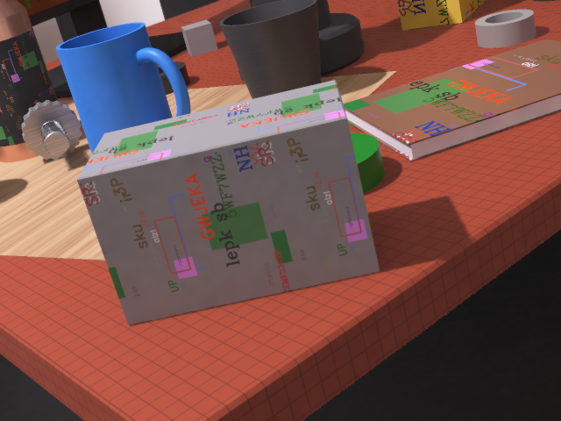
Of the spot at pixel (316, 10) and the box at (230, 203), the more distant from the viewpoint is the spot at pixel (316, 10).
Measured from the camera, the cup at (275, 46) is 25.9 in away.
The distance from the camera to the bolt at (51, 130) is 26.3 in.
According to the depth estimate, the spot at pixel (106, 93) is 23.7 in from the camera.
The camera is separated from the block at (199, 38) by 38.2 in.
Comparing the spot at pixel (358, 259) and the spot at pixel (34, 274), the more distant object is the spot at pixel (34, 274).
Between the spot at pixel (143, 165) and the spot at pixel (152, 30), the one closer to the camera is the spot at pixel (143, 165).
